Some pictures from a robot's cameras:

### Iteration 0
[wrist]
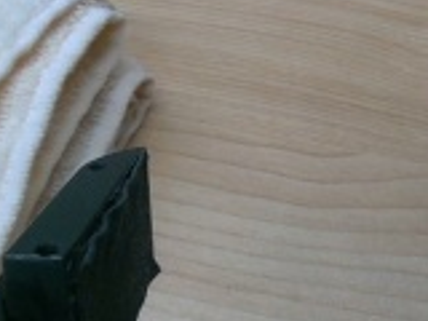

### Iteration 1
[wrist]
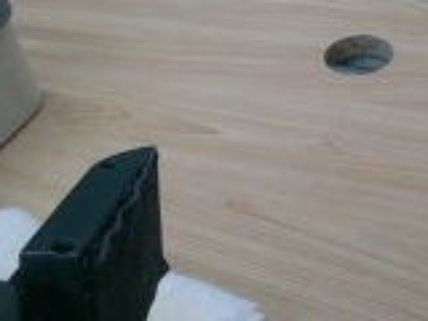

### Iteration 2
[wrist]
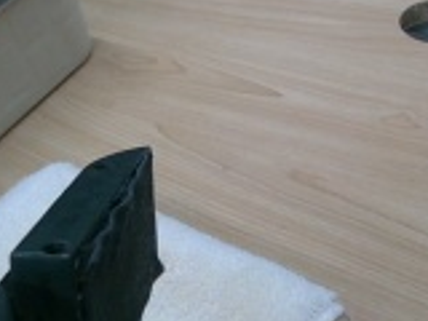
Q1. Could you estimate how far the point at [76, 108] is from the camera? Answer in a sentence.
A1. It's about 37.6 cm away.

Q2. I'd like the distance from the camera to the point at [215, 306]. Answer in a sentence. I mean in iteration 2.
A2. Its depth is about 19.9 cm.

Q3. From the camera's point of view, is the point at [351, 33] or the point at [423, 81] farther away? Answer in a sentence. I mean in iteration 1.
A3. That's the point at [351, 33].

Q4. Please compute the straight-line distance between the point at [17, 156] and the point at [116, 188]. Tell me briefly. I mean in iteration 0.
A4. ~6.4 cm

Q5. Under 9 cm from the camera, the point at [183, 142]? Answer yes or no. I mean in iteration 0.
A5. no

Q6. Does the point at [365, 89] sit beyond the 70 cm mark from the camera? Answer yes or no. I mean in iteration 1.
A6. no

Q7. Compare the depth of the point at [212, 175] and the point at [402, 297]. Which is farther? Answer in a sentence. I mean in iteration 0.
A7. The more distant is the point at [212, 175].

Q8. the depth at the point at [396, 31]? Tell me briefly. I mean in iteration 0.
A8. Depth: 20.4 cm.

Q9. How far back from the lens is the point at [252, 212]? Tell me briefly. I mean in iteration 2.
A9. Somewhere near 28.7 cm.

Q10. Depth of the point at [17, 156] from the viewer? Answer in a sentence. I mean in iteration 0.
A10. I'd say 14.4 cm.

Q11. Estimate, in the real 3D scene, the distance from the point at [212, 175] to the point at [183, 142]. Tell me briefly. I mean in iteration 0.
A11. Approximately 1.7 cm.

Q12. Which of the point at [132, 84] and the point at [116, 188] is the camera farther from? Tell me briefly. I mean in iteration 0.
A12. The point at [132, 84].

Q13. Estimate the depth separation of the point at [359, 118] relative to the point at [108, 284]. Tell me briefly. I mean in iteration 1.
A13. Estimated 28.1 cm.

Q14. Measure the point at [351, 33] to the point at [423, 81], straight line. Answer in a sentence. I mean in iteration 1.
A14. I'd say 8.0 cm.

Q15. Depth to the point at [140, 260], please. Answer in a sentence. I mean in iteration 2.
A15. It's about 9.3 cm away.

